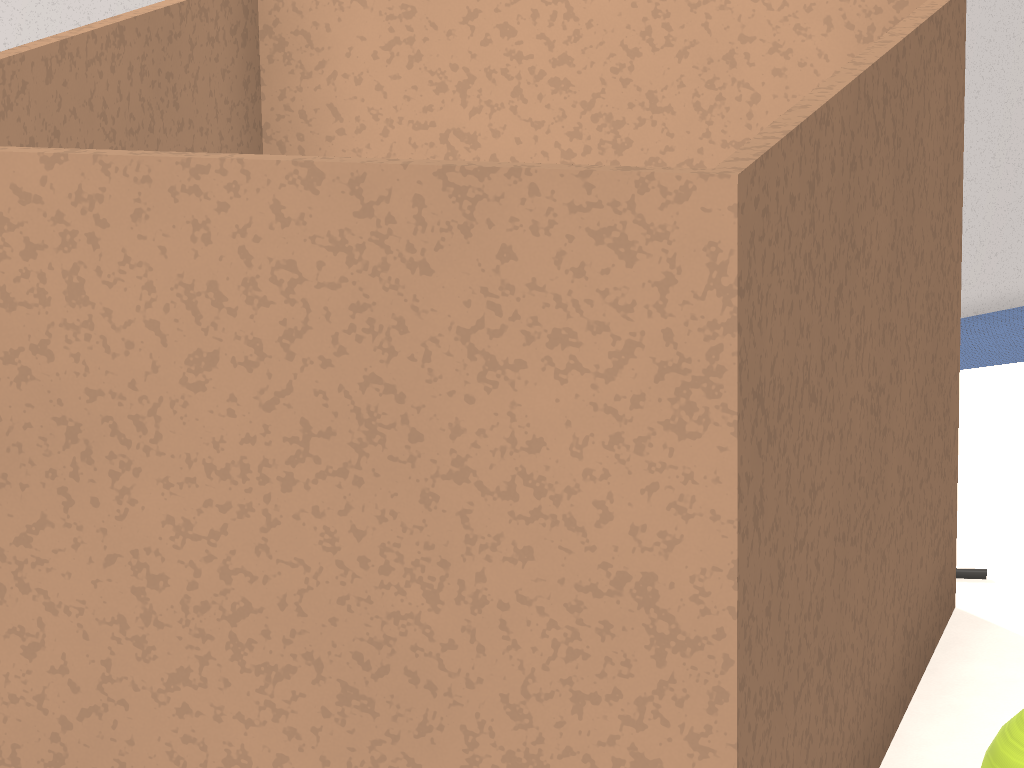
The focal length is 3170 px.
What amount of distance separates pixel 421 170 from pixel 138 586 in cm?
13.1

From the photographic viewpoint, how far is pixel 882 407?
0.94 meters

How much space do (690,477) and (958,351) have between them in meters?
0.38

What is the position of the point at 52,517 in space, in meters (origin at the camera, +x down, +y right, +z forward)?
(0.033, -0.114, 0.786)

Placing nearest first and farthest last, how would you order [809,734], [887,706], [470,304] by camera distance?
1. [470,304]
2. [809,734]
3. [887,706]

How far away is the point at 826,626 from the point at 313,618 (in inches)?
6.39

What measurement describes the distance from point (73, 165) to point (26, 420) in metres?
0.07

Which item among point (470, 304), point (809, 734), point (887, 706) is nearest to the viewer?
point (470, 304)

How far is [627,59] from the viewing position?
3.622 ft

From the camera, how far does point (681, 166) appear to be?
110.8 centimetres

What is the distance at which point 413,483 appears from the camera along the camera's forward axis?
757 millimetres

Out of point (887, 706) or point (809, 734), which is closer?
point (809, 734)

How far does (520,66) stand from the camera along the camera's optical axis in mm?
1115

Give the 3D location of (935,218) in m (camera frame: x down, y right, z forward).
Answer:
(-0.054, 0.137, 1.028)

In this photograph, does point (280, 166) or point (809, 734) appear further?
point (809, 734)

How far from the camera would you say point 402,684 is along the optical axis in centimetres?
77.0

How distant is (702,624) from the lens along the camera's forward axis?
2.446 feet

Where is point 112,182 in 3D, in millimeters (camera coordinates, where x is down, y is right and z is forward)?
(-48, -96, 760)

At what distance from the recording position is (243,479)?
76.9cm

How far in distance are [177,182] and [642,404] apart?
0.12 meters

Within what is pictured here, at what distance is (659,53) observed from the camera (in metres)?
1.10

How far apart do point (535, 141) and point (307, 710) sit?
38.4 cm
